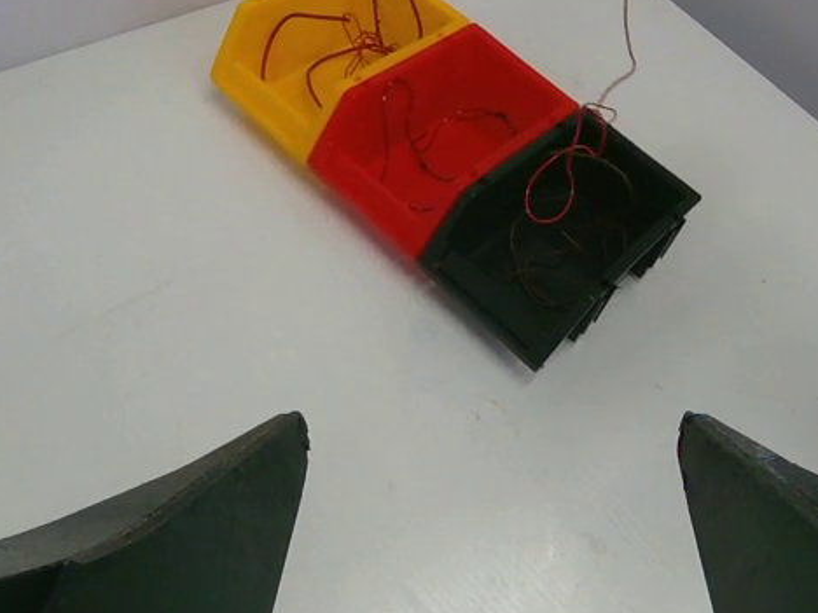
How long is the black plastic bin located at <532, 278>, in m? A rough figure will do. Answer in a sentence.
The length of the black plastic bin located at <532, 278> is about 0.18m.
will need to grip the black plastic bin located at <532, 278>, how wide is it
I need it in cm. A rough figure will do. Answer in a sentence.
To fit around the black plastic bin located at <532, 278>, the fingers should spread 12cm.
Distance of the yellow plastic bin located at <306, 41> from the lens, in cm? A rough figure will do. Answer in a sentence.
The estimated depth of the yellow plastic bin located at <306, 41> from the camera is 58cm.
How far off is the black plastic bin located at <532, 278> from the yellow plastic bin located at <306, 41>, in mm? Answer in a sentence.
The 3D distance between the yellow plastic bin located at <306, 41> and the black plastic bin located at <532, 278> comes to 285mm.
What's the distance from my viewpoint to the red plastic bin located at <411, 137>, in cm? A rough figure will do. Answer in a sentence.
In this image, the depth of the red plastic bin located at <411, 137> is roughly 57cm.
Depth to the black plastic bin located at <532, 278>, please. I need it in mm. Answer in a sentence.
The camera is separated from the black plastic bin located at <532, 278> by 538mm.
